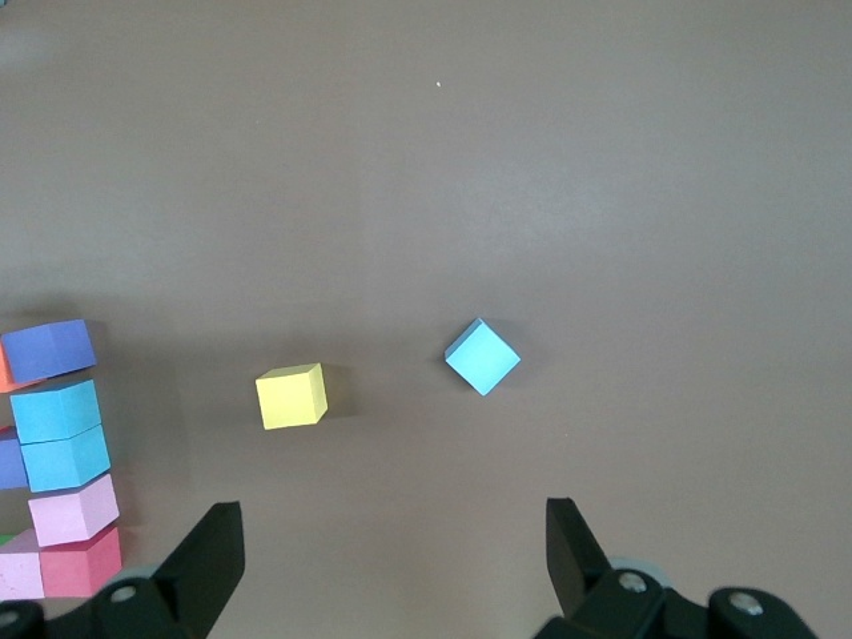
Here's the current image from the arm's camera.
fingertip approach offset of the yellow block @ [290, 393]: 41.9 centimetres
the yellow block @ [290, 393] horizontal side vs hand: left
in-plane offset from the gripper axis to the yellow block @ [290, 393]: left 14.3 centimetres, then down 7.1 centimetres
